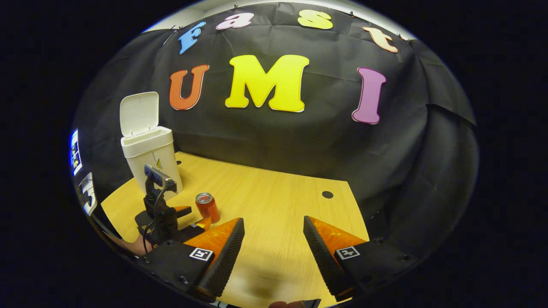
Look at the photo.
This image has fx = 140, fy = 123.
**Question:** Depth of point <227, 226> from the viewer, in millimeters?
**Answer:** Approximately 122mm.

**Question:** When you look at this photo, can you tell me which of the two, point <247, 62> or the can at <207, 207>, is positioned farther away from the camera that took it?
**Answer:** Point <247, 62> is further.

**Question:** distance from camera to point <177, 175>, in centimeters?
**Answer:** Around 45.1cm.

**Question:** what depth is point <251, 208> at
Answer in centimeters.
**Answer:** Depth: 47.4cm.

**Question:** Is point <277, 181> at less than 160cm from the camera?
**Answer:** Yes

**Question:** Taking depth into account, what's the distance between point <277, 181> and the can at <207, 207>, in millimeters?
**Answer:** 382mm or so.

